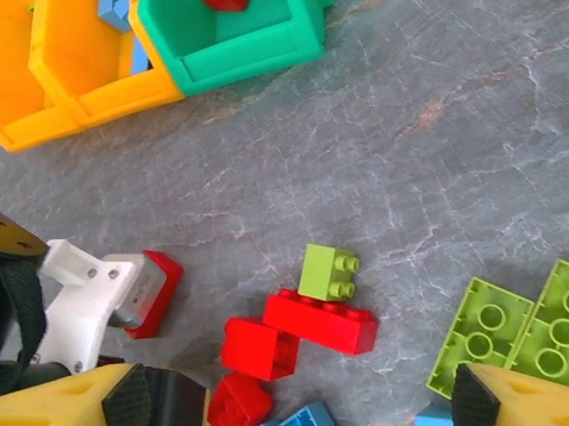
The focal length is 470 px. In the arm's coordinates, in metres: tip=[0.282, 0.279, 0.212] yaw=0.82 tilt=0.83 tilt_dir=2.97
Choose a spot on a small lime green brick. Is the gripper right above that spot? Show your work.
Small lime green brick: at (331, 267)
Where the gripper would land: (474, 339)
Gap right in the picture ≈ -0.076 m
Gap up in the picture ≈ 0.040 m
Picture right, in the arm's axes = (cos(yaw), sin(yaw)) = (cos(0.82), sin(0.82)) = (0.682, 0.731)
Picture up, in the arm's axes = (-sin(yaw), cos(yaw)) = (-0.731, 0.682)
Move = gap right · picture right + gap up · picture up = -0.076 · (0.682, 0.731) + 0.040 · (-0.731, 0.682) = (-0.081, -0.028) m
Target = tip + move = (0.282, 0.279) + (-0.081, -0.028) = (0.201, 0.251) m
Length of the move = √((-0.081)² + (-0.028)²) = 0.086 m
Lined up (within 0.02 m)? 0.086 ≥ 0.02, so no
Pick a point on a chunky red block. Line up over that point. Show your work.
Chunky red block: at (346, 330)
Where the gripper would land: (474, 339)
Gap right in the picture ≈ -0.066 m
Gap up in the picture ≈ 0.004 m
Picture right, in the arm's axes = (cos(yaw), sin(yaw)) = (cos(0.82), sin(0.82)) = (0.682, 0.731)
Picture up, in the arm's axes = (-sin(yaw), cos(yaw)) = (-0.731, 0.682)
Move = gap right · picture right + gap up · picture up = -0.066 · (0.682, 0.731) + 0.004 · (-0.731, 0.682) = (-0.048, -0.046) m
Target = tip + move = (0.282, 0.279) + (-0.048, -0.046) = (0.234, 0.233) m
Length of the move = √((-0.048)² + (-0.046)²) = 0.066 m
Lined up before moving (within 0.02 m)? 0.066 ≥ 0.02, so no
